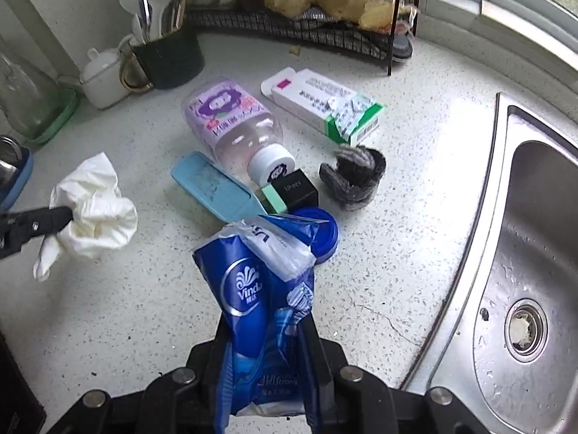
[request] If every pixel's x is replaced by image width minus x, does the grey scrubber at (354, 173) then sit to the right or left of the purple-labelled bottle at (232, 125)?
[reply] left
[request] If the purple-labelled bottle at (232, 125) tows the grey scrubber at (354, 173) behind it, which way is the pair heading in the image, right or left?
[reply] left
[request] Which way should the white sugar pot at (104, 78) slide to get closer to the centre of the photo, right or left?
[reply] right
